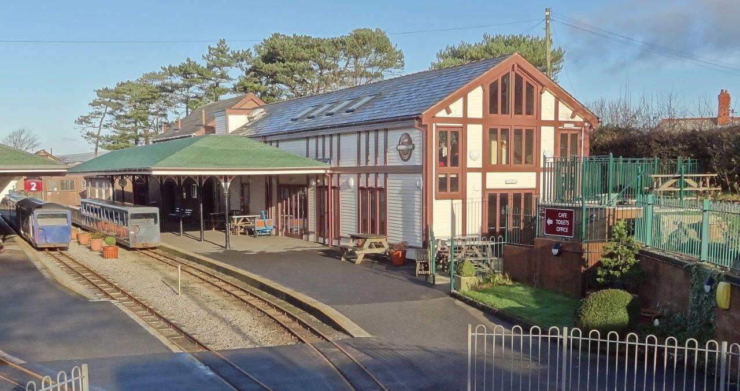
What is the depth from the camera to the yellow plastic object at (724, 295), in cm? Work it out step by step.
Opposite edges: (723, 281), (722, 309)
Real span parallel to the image plane ≈ 40.2 cm
Span in the image = √((723 − 722)² + (309 − 281)²) = 28 px
Focal length ≈ 630 px
Distance = focal length × real span / span in the image = 630 × 40.2 / 28 = 904.5 cm
